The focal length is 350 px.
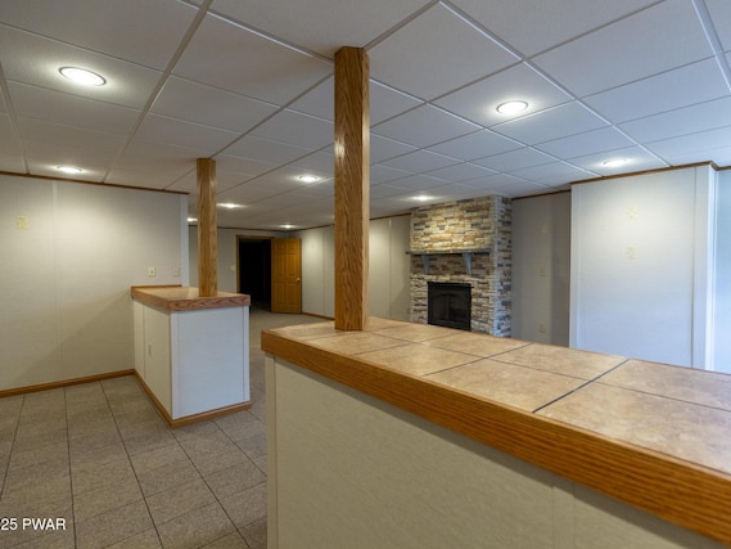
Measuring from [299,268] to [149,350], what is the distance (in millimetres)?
6642

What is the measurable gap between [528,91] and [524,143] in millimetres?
1005

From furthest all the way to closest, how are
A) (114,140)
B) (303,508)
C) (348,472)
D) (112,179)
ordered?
(112,179), (114,140), (303,508), (348,472)

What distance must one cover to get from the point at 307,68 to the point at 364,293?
1265 mm

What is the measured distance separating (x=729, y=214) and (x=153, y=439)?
6.11 meters

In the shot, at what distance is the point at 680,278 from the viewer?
12.0 feet

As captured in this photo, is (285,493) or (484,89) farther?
(484,89)

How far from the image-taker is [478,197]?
18.2 ft

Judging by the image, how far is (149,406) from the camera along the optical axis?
3683mm

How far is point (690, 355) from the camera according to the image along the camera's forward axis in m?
3.60

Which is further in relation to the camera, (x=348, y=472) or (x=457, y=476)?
(x=348, y=472)

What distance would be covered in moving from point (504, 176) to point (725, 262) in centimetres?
255

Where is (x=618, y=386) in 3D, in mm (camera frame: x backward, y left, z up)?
(-840, -633, -279)

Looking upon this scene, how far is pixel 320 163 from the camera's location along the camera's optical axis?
3.70 m

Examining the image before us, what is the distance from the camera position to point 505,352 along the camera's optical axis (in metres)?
1.19

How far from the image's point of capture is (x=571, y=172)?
4025 millimetres

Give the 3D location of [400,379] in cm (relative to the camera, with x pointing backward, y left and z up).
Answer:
(-95, -10, -29)

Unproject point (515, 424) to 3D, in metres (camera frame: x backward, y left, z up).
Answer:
(-0.69, -0.31, -0.30)

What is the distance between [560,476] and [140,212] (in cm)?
560

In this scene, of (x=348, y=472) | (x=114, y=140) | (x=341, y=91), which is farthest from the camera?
(x=114, y=140)

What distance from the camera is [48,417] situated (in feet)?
11.5

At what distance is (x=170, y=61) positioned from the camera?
1869 mm

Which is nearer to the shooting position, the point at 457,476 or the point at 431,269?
the point at 457,476
